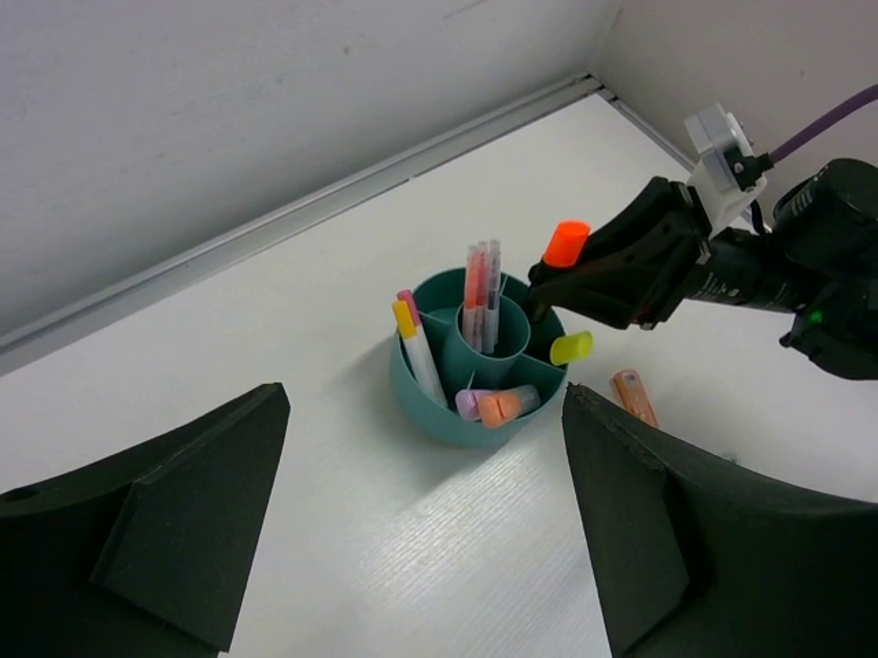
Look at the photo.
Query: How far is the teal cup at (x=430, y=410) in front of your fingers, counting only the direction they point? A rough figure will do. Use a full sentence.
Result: The teal cup at (x=430, y=410) lies ahead of the gripper tips, along the gripper axis, by 15 centimeters.
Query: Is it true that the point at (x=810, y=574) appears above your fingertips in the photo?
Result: No.
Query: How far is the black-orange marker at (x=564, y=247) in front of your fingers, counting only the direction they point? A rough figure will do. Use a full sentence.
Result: The black-orange marker at (x=564, y=247) lies ahead of the gripper tips, along the gripper axis, by 22 centimeters.
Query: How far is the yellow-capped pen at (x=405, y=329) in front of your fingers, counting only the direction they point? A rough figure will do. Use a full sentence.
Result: The yellow-capped pen at (x=405, y=329) lies ahead of the gripper tips, along the gripper axis, by 20 centimeters.
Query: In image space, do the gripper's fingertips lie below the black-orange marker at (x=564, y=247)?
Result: Yes.
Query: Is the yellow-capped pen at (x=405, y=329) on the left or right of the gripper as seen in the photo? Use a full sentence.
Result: In the photo, the yellow-capped pen at (x=405, y=329) is found to the left of the gripper.
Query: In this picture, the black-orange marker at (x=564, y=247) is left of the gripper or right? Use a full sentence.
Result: Relative to the end effector, the black-orange marker at (x=564, y=247) falls on the right.
